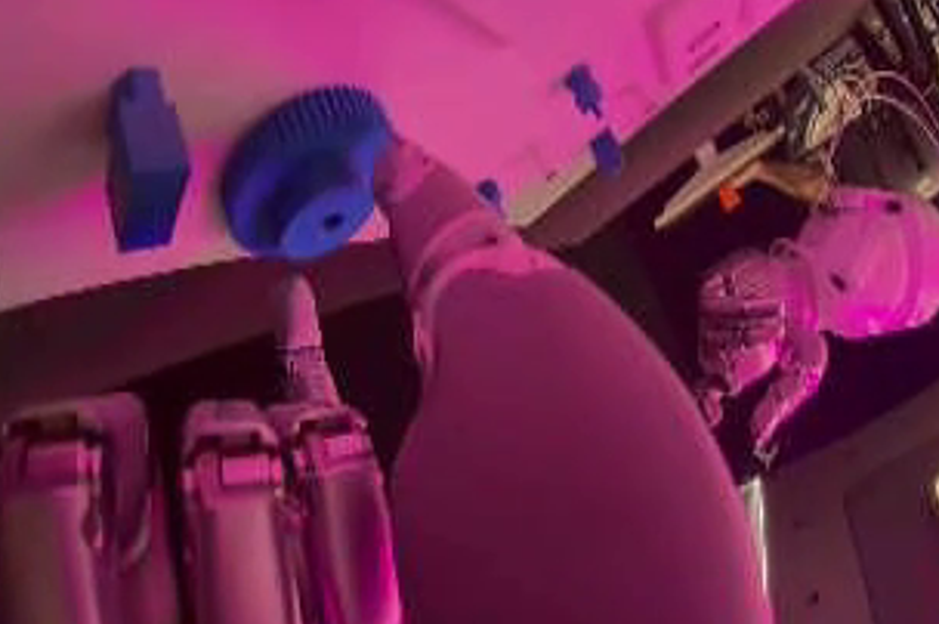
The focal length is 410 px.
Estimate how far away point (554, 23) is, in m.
0.127
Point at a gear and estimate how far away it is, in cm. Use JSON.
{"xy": [313, 174], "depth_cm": 11.1}
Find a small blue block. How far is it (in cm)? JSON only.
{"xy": [149, 156], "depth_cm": 6.3}
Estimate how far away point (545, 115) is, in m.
0.193
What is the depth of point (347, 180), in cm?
11.6
